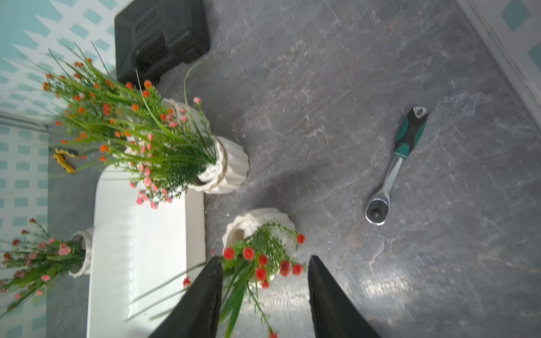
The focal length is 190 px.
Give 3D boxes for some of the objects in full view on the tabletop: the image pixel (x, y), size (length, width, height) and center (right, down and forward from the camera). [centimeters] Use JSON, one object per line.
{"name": "green ratchet wrench", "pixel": [377, 209], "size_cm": [15.0, 2.7, 2.1], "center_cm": [16.4, -0.3, 25.3]}

